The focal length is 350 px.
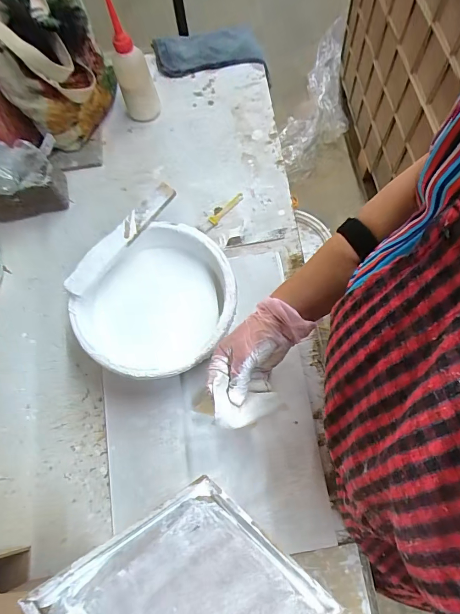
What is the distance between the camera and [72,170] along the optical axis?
717 mm

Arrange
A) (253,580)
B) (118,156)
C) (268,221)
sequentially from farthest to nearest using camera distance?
(118,156)
(268,221)
(253,580)

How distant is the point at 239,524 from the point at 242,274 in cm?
43.6

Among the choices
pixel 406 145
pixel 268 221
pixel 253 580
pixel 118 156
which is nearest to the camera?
pixel 253 580

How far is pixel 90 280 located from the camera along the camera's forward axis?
0.506 m

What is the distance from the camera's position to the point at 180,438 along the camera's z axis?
485mm

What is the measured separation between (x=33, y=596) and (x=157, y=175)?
658mm

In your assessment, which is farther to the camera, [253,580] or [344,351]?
[344,351]

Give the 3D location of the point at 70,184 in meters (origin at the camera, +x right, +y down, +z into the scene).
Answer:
(-0.276, -0.199, 0.706)

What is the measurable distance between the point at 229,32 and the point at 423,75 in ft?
1.755

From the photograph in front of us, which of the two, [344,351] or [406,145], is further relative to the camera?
[406,145]

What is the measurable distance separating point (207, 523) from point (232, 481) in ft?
0.930

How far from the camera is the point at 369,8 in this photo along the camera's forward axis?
4.212 feet

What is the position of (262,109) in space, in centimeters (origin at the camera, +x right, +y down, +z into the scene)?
(6.7, -34.5, 72.9)

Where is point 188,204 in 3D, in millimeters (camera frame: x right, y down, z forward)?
(-65, -160, 652)

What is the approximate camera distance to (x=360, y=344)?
210mm

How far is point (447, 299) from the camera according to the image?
165 mm

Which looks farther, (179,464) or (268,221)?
(268,221)

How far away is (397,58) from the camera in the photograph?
1.136m

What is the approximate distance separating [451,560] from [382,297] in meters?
0.140

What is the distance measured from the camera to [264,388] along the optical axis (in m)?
0.410

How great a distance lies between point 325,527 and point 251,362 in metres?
0.264

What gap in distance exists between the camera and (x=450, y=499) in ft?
0.468
